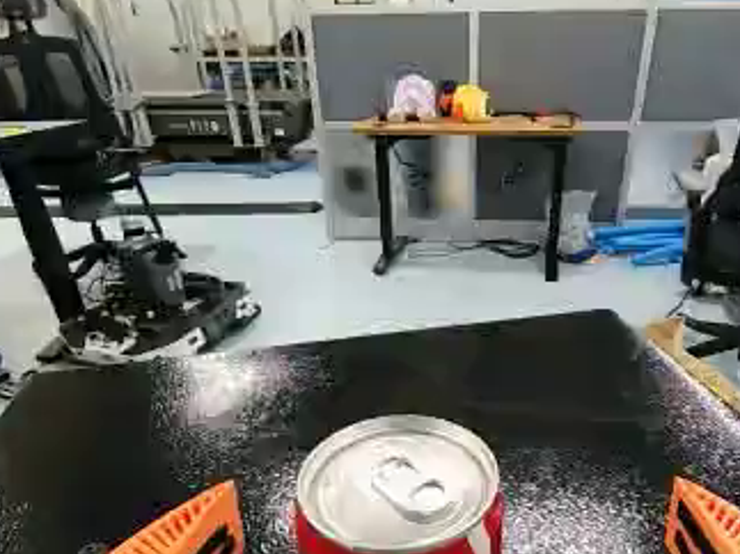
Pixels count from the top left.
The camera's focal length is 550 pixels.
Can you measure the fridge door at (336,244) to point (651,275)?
I can't find the fridge door in this picture.

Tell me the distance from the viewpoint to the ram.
I can't spot any ram.

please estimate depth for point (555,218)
2.66 m.

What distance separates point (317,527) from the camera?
0.13 m.

